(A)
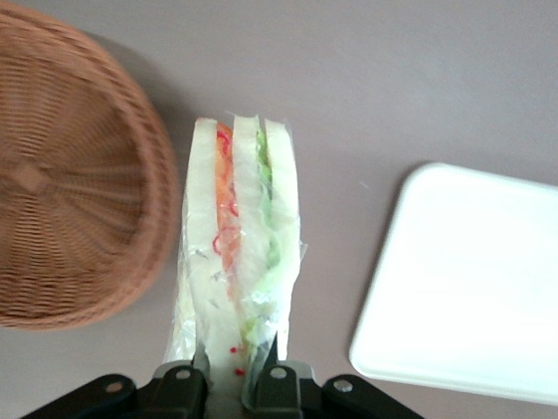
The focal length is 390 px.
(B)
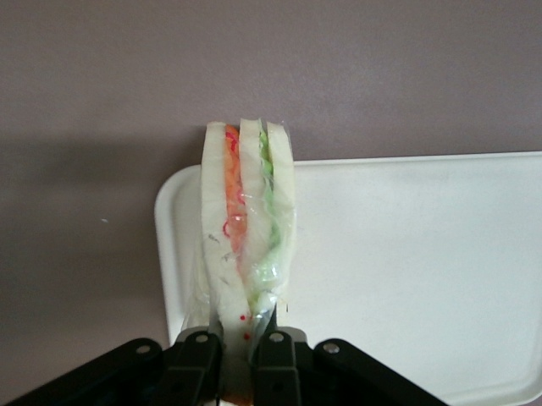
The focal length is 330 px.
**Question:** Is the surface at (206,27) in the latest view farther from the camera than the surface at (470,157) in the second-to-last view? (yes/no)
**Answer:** No.

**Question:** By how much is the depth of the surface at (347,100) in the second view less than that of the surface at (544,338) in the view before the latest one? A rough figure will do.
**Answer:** 23 centimeters.

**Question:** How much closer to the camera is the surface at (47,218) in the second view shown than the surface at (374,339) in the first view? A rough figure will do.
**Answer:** 23 centimeters.

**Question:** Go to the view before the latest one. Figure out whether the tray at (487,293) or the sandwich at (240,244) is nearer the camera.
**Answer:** The sandwich.

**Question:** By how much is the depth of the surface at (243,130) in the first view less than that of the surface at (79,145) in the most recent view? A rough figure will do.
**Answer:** 6 centimeters.

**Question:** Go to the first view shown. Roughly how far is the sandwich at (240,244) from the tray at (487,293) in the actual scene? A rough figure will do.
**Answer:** Approx. 41 centimeters.

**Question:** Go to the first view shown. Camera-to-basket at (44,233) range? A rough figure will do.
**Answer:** Approx. 39 centimeters.

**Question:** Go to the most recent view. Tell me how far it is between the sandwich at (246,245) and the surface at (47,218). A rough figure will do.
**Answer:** Approx. 17 centimeters.

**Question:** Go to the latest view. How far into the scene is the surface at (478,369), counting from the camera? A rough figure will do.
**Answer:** Approx. 34 centimeters.

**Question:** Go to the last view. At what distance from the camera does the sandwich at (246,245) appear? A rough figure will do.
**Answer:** Approx. 13 centimeters.

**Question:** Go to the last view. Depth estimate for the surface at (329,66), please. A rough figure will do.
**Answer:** Approx. 24 centimeters.

